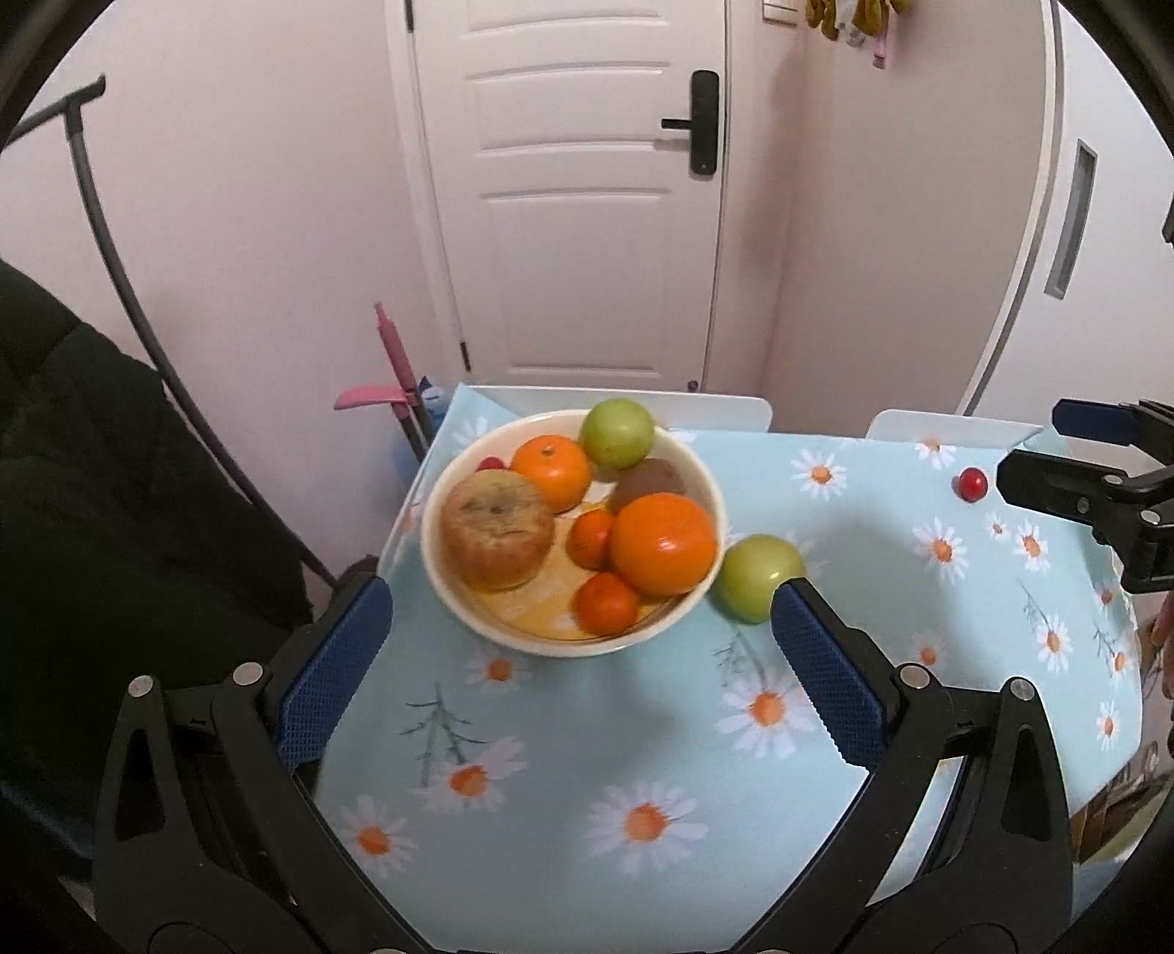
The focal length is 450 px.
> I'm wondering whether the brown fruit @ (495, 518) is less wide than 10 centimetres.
Yes.
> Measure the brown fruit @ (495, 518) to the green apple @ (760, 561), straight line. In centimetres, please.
15.2 centimetres.
